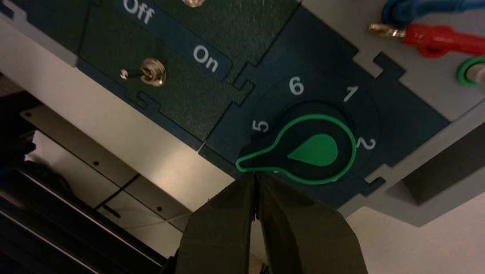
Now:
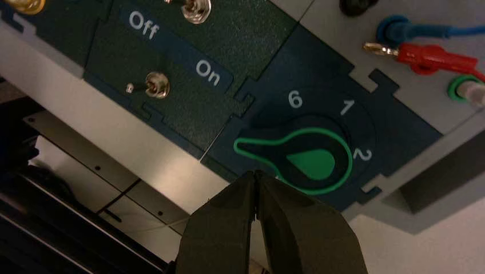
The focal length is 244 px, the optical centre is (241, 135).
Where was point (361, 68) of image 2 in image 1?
[366, 51]
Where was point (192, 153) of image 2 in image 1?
[190, 144]
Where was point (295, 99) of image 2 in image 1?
[297, 86]
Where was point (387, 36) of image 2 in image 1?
[394, 15]
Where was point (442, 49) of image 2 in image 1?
[453, 29]
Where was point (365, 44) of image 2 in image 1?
[370, 26]
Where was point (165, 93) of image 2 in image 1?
[161, 81]
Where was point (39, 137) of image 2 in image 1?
[37, 132]
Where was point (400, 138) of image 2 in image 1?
[406, 126]
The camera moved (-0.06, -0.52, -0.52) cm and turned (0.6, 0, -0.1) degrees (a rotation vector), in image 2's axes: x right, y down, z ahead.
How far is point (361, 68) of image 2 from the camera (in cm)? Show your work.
Same point in image 1: (366, 51)
Lens distortion: small
With the camera's turn undone = (366, 51) rotated by (-0.6, 0, 0.1) degrees = (366, 54)
Shift in y = 54 - 68 = -14 px
Pixels from centre = 54 - 135 = -81 px
Depth = (focal length * move down - pixels from centre * move ahead) / shift = (244 * (-0.52) - (-81) * (-0.52)) / (-14) = (-126.88 - 42.12) / (-14) = -169 / (-14) = 12.1 cm
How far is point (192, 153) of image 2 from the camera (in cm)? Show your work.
Same point in image 1: (190, 144)
Lens distortion: small
With the camera's turn undone = (190, 144) rotated by (-0.6, 0, 0.1) degrees = (190, 146)
Shift in y = 146 - 153 = -7 px, too small to triangulate
Depth by eye ≈ 17.4 cm
